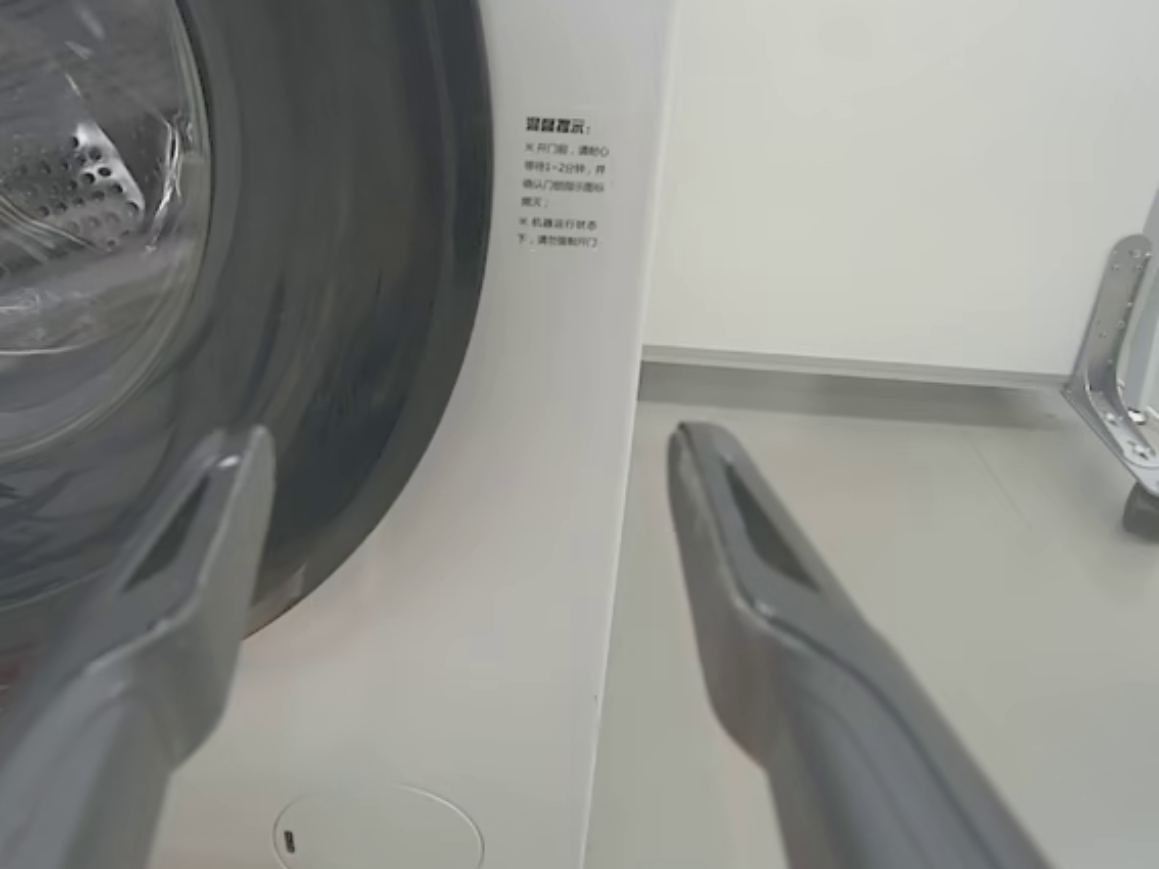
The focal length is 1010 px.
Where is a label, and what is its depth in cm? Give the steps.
Location: (563, 154)
Edge pixels: (557, 251), (569, 116)
Apparent size = √((569 − 557)² + (251 − 116)²) = 136 px
Real size ≈ 4.9 cm
Depth = focal length × real size / apparent size = 1010 × 4.9 / 136 = 36.4 cm
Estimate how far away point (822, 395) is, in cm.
112.4
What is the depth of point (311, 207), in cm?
35.3
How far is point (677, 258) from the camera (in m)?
1.00
